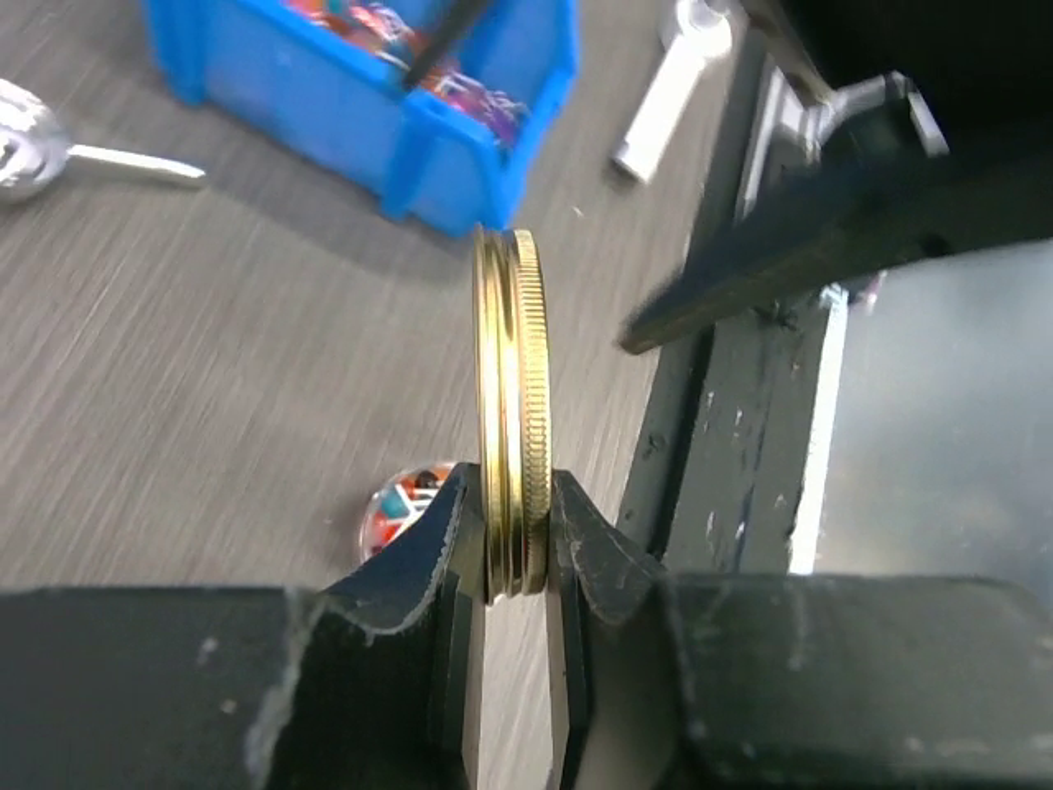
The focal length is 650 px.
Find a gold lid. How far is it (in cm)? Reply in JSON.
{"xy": [510, 288], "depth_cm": 11.5}
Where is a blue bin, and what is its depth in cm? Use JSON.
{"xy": [316, 91], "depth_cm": 34.4}
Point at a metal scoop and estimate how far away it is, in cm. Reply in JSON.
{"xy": [38, 148], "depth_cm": 32.0}
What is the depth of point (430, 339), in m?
0.411
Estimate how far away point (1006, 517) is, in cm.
59.6
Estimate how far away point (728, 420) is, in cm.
49.3
